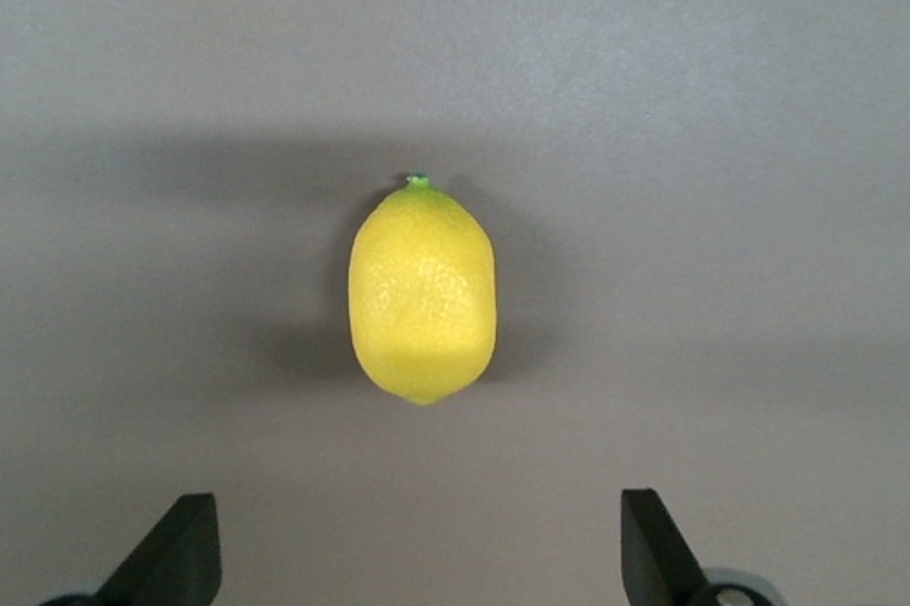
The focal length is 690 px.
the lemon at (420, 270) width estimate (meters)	0.056
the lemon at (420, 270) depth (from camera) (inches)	10.0
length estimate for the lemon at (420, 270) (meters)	0.095
